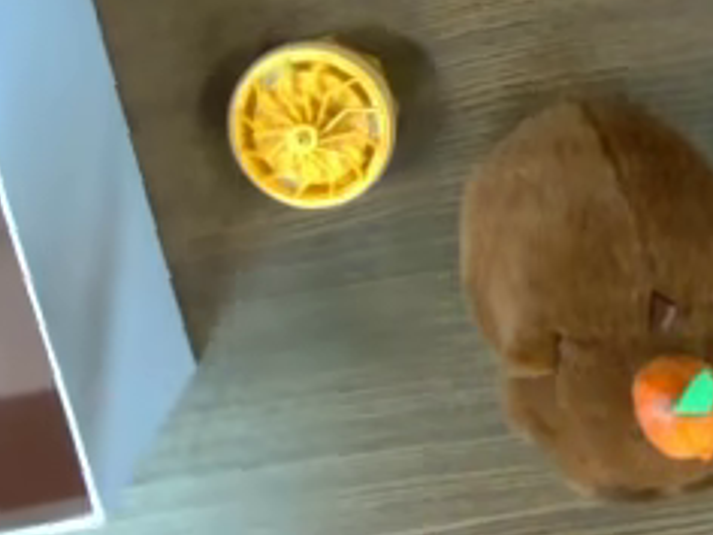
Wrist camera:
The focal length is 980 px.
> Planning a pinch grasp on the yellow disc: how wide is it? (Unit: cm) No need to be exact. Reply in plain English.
5 centimetres wide.
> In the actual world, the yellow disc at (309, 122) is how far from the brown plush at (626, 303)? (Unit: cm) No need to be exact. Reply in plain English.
It comes to 12 centimetres.
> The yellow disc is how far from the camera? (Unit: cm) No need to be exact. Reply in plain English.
Depth: 30 centimetres.
